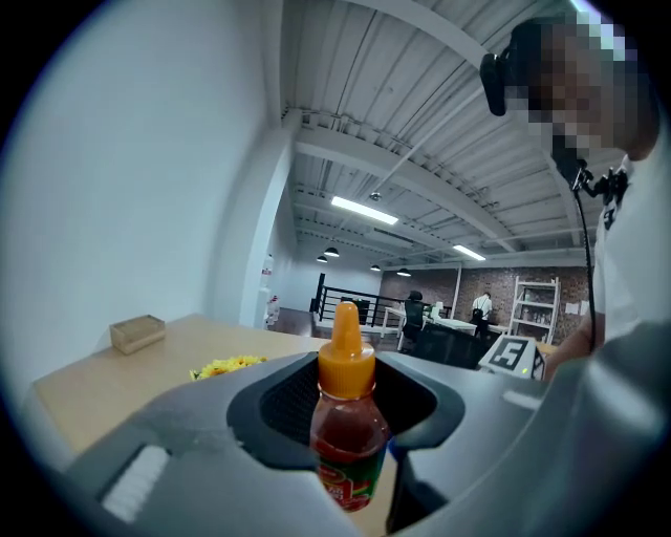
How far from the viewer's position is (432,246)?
13.712 ft

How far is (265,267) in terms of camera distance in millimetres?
1992

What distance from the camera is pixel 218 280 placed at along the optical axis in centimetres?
112.8

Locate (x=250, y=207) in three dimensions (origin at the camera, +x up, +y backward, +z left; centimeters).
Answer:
(55.2, -121.1, 75.4)

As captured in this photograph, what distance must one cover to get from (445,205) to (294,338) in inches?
103.80

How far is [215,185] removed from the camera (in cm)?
81.7

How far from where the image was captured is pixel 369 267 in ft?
15.61

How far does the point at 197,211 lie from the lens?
0.73m

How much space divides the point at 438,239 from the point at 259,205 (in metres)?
4.53

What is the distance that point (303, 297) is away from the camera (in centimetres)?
435.4

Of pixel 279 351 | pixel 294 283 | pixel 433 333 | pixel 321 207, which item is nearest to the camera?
pixel 279 351

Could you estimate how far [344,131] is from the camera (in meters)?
1.65

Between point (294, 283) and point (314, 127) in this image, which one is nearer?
point (314, 127)

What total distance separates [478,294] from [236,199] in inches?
223.66

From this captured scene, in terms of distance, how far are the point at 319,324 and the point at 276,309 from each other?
1.01 metres

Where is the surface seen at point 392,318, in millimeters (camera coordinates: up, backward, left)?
(-1380, -4387, -1601)

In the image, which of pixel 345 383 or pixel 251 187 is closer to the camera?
pixel 345 383

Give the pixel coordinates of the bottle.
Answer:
[346, 420]
